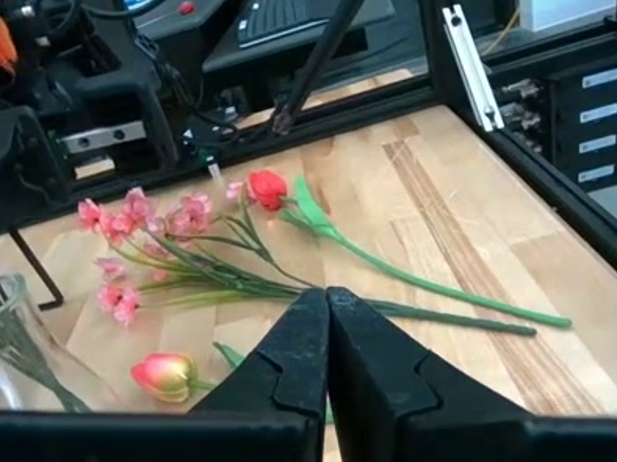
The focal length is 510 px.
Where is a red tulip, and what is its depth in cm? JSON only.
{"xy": [267, 188], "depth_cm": 52.4}
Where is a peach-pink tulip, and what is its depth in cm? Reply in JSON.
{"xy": [165, 375], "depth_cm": 33.8}
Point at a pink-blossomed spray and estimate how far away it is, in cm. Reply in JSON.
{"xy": [135, 210], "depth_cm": 47.5}
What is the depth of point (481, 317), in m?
0.334
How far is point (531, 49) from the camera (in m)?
0.632
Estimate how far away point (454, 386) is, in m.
0.065
